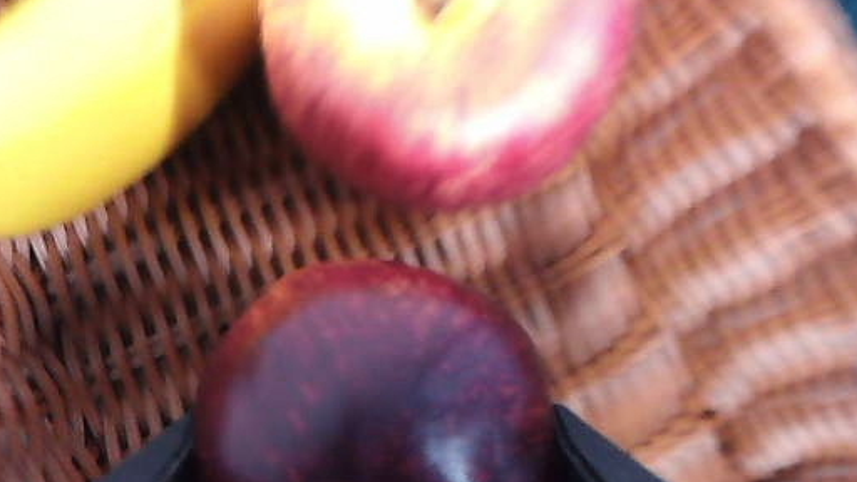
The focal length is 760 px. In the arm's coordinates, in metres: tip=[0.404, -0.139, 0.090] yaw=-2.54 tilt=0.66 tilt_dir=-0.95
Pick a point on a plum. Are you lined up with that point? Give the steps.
Plum: pixel (375, 457)
Where the gripper would land if lowered straight down: (385, 431)
Offset right in the picture ~ -0.001 m
Offset up in the picture ~ -0.005 m
Picture right, in the arm's axes = (cos(yaw), sin(yaw)) = (cos(-2.54), sin(-2.54)) = (-0.824, -0.566)
Picture up, in the arm's axes = (-sin(yaw), cos(yaw)) = (0.566, -0.824)
Move = offset right * picture right + offset up * picture up = -0.001 * (-0.824, -0.566) + (-0.005) * (0.566, -0.824) = (-0.002, 0.005) m
Target = tip + move = (0.404, -0.139) + (-0.002, 0.005) = (0.402, -0.134) m
Length of the move = sqrt((-0.002)**2 + 0.005**2) = 0.005 m
Lined up (within 0.02 m)? 0.005 < 0.02, so yes
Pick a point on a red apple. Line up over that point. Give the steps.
Red apple: pixel (442, 14)
Where the gripper would land if lowered straight down: (385, 431)
Offset right in the picture ~ 0.011 m
Offset up in the picture ~ 0.067 m
Picture right, in the arm's axes = (cos(yaw), sin(yaw)) = (cos(-2.54), sin(-2.54)) = (-0.824, -0.566)
Picture up, in the arm's axes = (-sin(yaw), cos(yaw)) = (0.566, -0.824)
Move = offset right * picture right + offset up * picture up = 0.011 * (-0.824, -0.566) + 0.067 * (0.566, -0.824) = (0.029, -0.061) m
Target = tip + move = (0.404, -0.139) + (0.029, -0.061) = (0.433, -0.200) m
Length of the move = sqrt(0.029**2 + (-0.061)**2) = 0.068 m
Already lined up (within 0.02 m)? 0.068 >= 0.02, so no
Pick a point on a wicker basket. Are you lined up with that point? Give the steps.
Wicker basket: pixel (702, 265)
Where the gripper would land if lowered straight down: (385, 431)
Offset right in the picture ~ 0.068 m
Offset up in the picture ~ 0.036 m
Picture right, in the arm's axes = (cos(yaw), sin(yaw)) = (cos(-2.54), sin(-2.54)) = (-0.824, -0.566)
Picture up, in the arm's axes = (-sin(yaw), cos(yaw)) = (0.566, -0.824)
Move = offset right * picture right + offset up * picture up = 0.068 * (-0.824, -0.566) + 0.036 * (0.566, -0.824) = (-0.036, -0.068) m
Target = tip + move = (0.404, -0.139) + (-0.036, -0.068) = (0.368, -0.207) m
Length of the move = sqrt((-0.036)**2 + (-0.068)**2) = 0.077 m
Lined up (within 0.02 m)? 0.077 >= 0.02, so no
